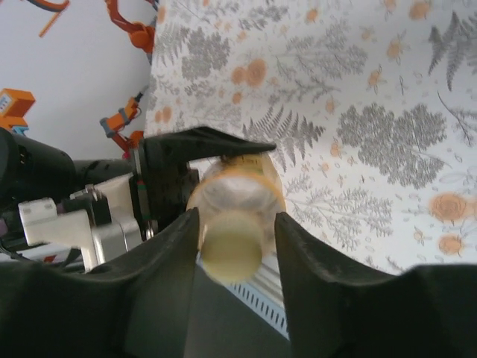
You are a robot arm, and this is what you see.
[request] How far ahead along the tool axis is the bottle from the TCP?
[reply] Approximately 1.7 cm.
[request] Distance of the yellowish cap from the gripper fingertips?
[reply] Approximately 1.6 cm.
